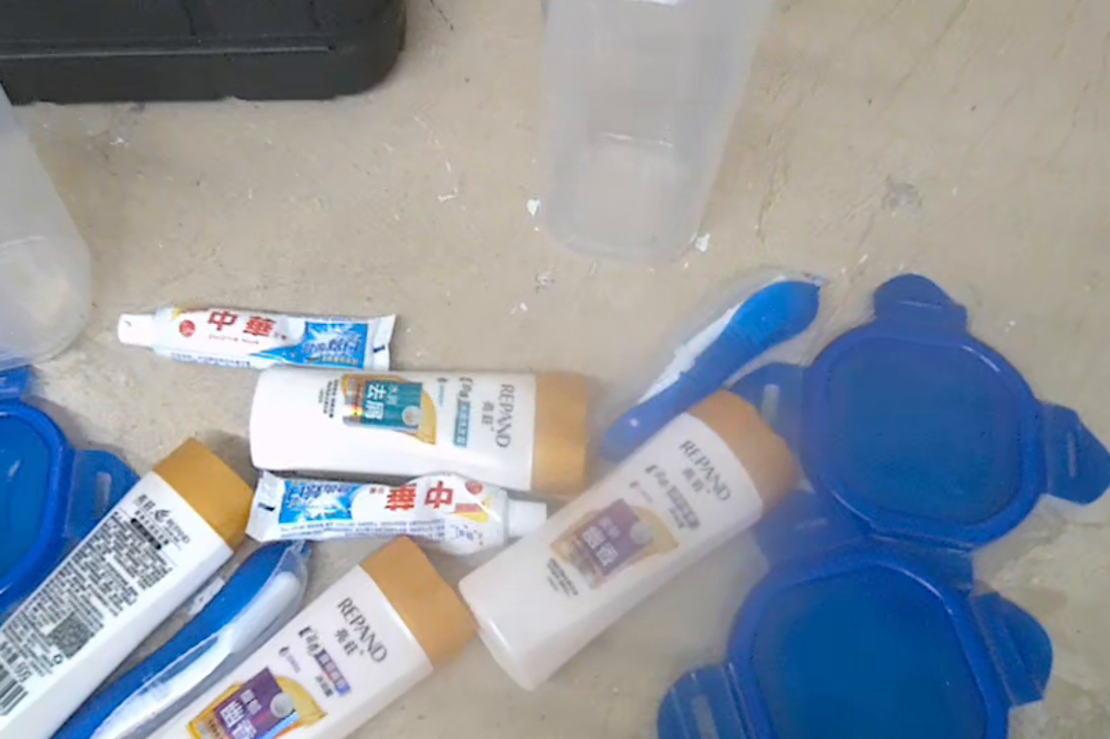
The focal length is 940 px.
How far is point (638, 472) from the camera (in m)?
0.313
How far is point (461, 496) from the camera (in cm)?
32.3
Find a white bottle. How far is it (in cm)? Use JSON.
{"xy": [709, 473], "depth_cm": 31.2}
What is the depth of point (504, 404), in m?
0.328
